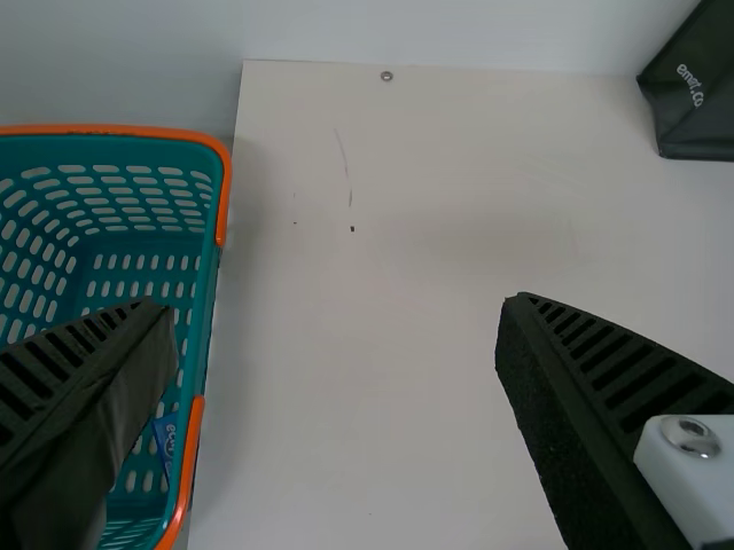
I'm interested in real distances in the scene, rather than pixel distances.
the spot at (384, 335) distance from the spot at (618, 515):
13.9 inches
the spot at (618, 515) distance from lens:
2.4 inches
depth margin the spot at (229, 343) over the spot at (139, 309):
11.7 inches
the spot at (111, 529) range from camera:
16.1 inches
nearer to lens (the spot at (384, 335) / the spot at (272, 149)):
the spot at (384, 335)
the spot at (139, 309) ↔ the spot at (387, 309) distance:
12.9 inches
distance from camera to the spot at (387, 309):
16.6 inches
